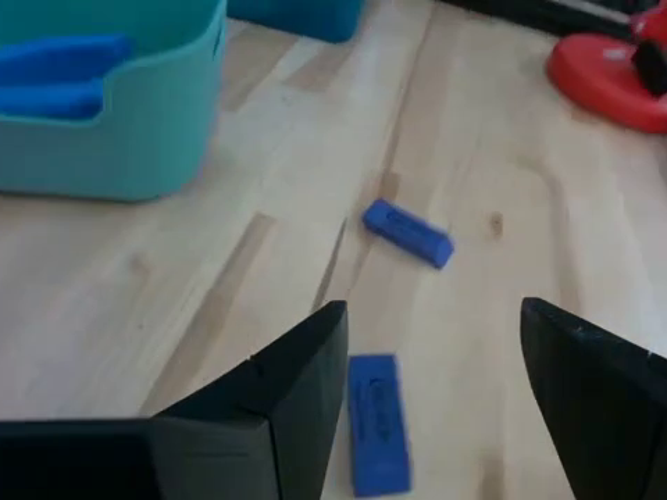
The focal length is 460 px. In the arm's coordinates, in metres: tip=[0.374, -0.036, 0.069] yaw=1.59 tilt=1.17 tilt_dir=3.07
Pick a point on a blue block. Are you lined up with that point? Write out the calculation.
Blue block: pixel (374, 420)
Where the gripper would land if lowered vertically: (385, 445)
Error right in the picture ≈ -0.005 m
Error up in the picture ≈ 0.009 m
Picture right, in the arm's axes = (cos(yaw), sin(yaw)) = (cos(1.59), sin(1.59)) = (-0.019, 1.000)
Picture up, in the arm's axes = (-sin(yaw), cos(yaw)) = (-1.000, -0.019)
Move = error right × picture right + error up × picture up = -0.005 × (-0.019, 1.000) + 0.009 × (-1.000, -0.019) = (-0.009, -0.005) m
Target = tip + move = (0.374, -0.036) + (-0.009, -0.005) = (0.365, -0.041) m
Length of the move = √((-0.009)² + (-0.005)²) = 0.010 m
Lined up (within 0.02 m)? 0.010 < 0.02, so yes
